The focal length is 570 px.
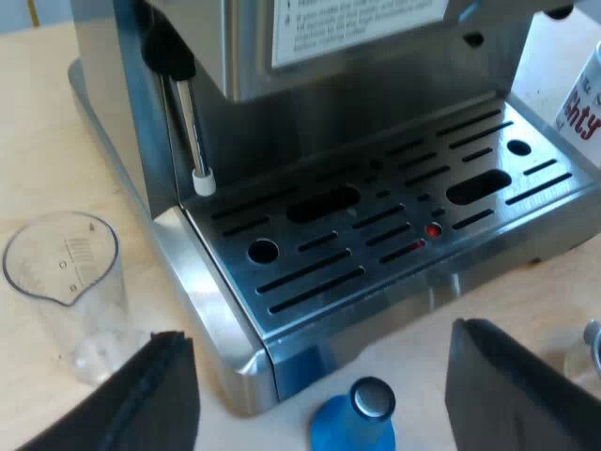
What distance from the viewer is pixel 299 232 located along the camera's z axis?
1.208 ft

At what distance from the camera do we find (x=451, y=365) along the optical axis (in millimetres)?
118

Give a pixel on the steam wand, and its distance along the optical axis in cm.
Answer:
(191, 132), 31.7 cm

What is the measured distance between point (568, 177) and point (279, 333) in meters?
0.255

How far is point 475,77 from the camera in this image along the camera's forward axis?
1.467 feet

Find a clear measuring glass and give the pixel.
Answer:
(68, 287)

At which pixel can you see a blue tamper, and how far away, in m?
[355, 425], 0.294 m

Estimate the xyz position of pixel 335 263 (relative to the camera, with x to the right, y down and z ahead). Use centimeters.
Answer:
(1.7, 1.5, 35.7)

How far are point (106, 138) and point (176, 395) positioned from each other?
0.352 metres

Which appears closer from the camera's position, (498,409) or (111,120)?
(498,409)

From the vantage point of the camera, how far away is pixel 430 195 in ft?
1.314

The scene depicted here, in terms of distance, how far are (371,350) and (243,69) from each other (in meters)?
0.252

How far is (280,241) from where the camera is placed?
362 mm

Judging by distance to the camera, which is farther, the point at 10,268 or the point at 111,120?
the point at 111,120

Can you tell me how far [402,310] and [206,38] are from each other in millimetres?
226

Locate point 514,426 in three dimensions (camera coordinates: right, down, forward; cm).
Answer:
(3.2, 2.9, 8.8)

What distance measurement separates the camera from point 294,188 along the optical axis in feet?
1.287

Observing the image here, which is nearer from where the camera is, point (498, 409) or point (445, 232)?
point (498, 409)

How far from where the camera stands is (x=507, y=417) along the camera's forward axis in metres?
0.090

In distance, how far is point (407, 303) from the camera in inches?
14.02
